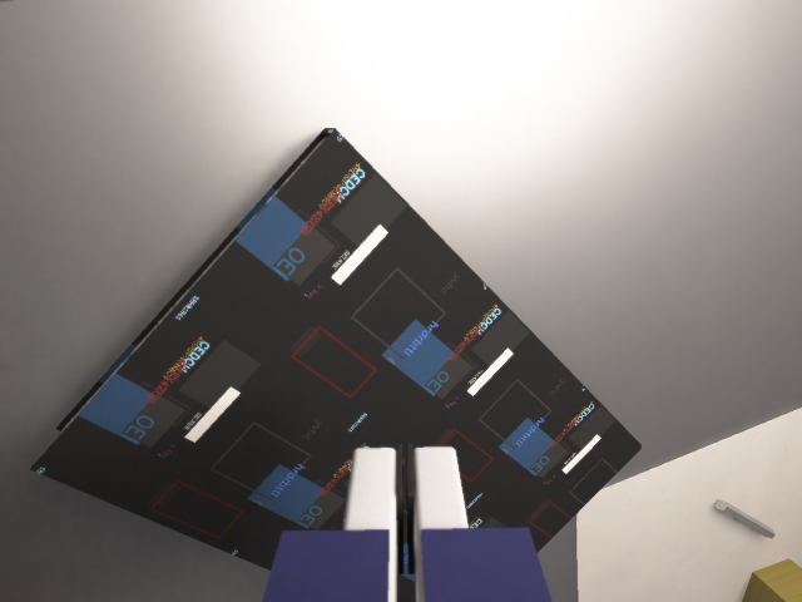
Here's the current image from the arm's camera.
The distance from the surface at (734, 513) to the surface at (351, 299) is 13 inches.
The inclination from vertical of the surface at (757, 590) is 0 degrees.
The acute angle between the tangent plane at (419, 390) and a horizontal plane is 0 degrees.
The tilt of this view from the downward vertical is 27 degrees.
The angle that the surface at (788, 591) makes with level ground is 90 degrees.
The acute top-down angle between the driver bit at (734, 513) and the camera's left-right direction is 36 degrees.
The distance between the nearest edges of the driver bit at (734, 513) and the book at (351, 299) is 5 inches.
